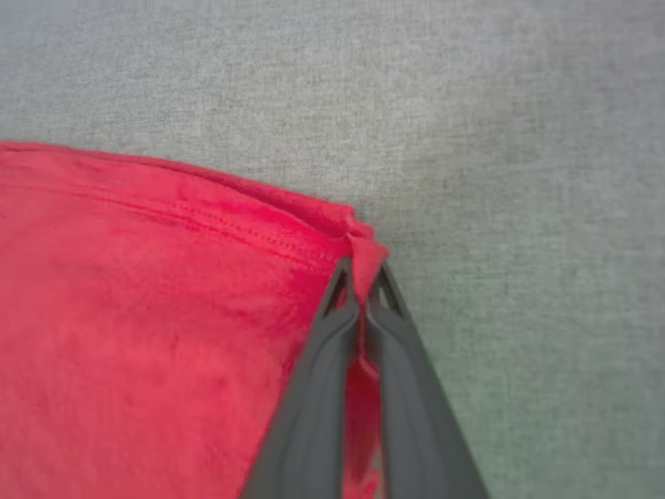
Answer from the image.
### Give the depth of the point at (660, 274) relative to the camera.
approximately 10.5 centimetres

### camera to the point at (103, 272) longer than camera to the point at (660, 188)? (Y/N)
Y

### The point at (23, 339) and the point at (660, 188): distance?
approximately 25.0 centimetres

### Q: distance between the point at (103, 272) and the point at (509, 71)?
approximately 17.9 centimetres

